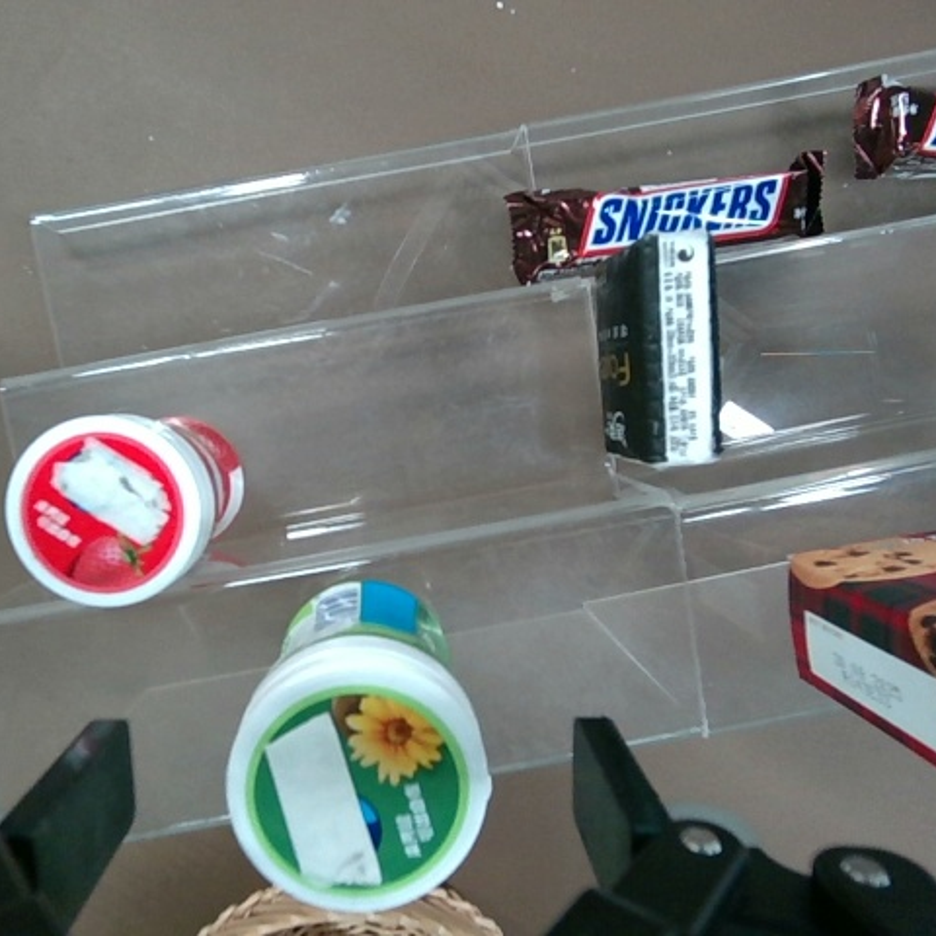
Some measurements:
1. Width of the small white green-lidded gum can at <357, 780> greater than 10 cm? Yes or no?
no
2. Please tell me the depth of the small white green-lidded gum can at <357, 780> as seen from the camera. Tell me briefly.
15 cm or so.
